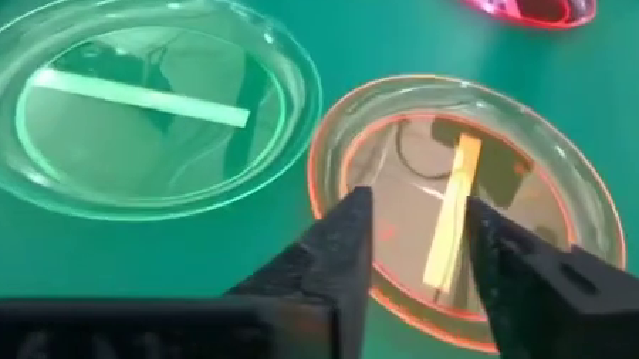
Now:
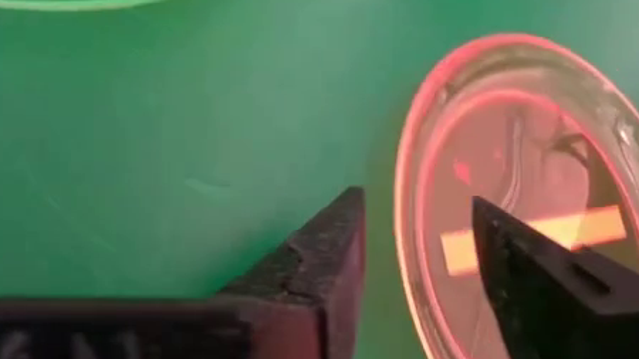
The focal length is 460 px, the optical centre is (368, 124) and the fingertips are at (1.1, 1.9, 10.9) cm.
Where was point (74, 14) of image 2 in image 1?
[195, 216]
